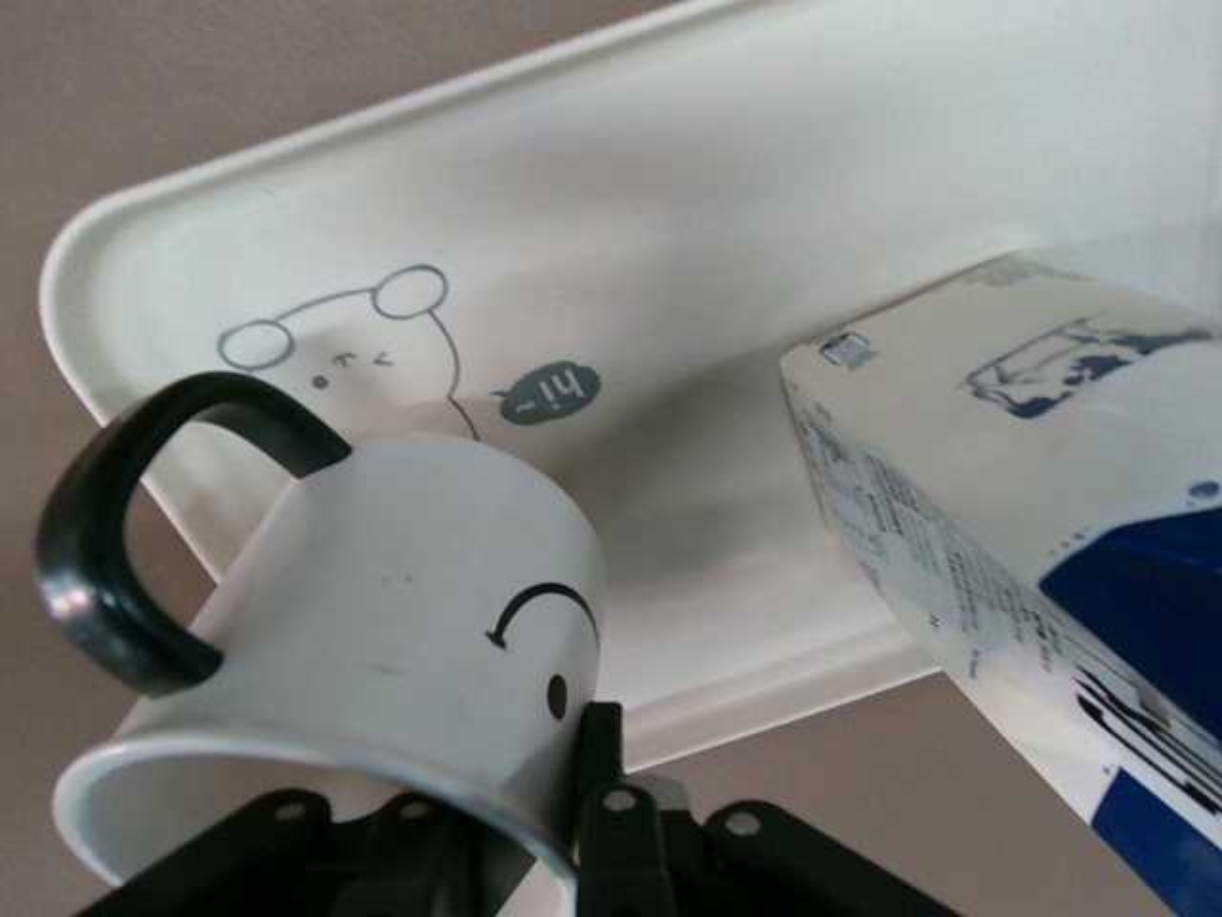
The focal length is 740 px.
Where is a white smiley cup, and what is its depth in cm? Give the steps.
Pixel: (396, 639)
Opposite edges: (62, 623), (597, 642)
Apparent span = sqrt((597 - 62)^2 + (642 - 623)^2) = 535 px
True span ≈ 9.5 cm
Distance = focal length * true span / apparent span = 740 * 9.5 / 535 = 13.1 cm
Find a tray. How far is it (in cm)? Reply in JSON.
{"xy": [558, 256], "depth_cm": 18.6}
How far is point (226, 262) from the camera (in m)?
0.17
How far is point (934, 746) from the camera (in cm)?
29.7
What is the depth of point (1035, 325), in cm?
15.6
